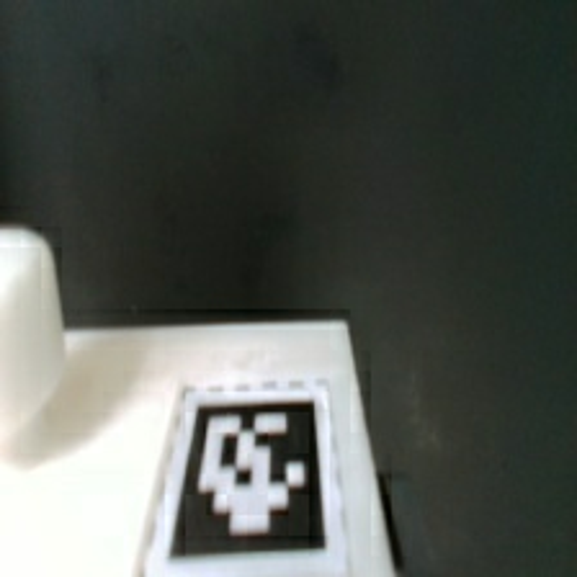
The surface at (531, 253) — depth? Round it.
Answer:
0.13 m, roughly.
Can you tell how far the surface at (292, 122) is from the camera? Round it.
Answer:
About 0.12 m.
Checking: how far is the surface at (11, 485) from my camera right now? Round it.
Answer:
Close to 0.07 m.
